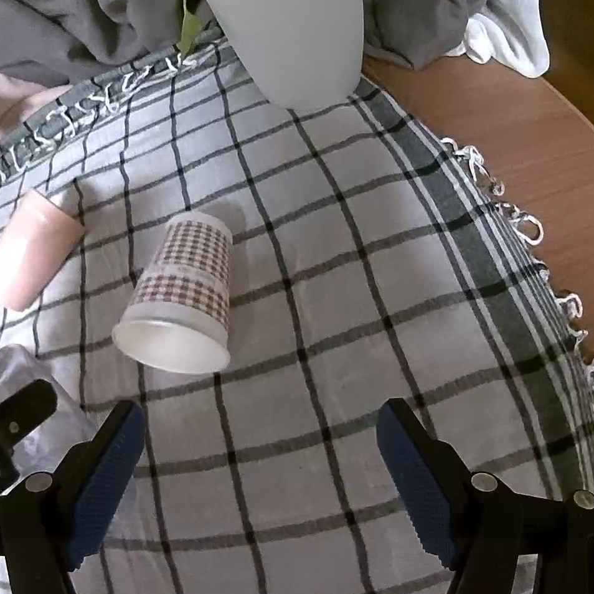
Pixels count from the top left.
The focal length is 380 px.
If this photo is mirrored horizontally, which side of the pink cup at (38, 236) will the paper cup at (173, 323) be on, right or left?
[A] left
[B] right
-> [A] left
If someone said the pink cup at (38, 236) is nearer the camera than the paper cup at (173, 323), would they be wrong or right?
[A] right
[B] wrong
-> [B] wrong
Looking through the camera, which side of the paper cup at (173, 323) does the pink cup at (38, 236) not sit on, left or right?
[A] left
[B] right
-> [B] right
